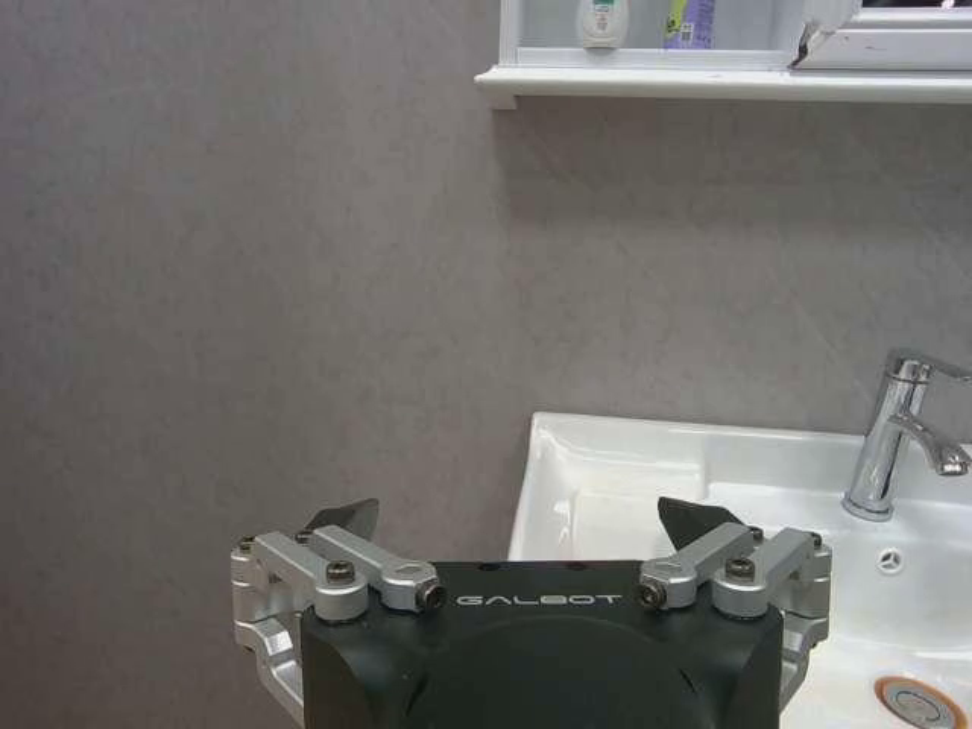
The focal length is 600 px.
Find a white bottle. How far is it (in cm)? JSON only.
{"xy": [596, 37], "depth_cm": 57.1}
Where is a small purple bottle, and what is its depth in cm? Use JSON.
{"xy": [684, 29], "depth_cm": 58.1}
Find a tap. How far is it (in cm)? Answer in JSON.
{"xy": [869, 500], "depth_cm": 66.1}
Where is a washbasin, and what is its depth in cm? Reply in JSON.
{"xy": [599, 471], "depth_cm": 70.7}
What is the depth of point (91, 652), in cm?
97.9
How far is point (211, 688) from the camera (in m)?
0.98
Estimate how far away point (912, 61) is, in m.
0.53
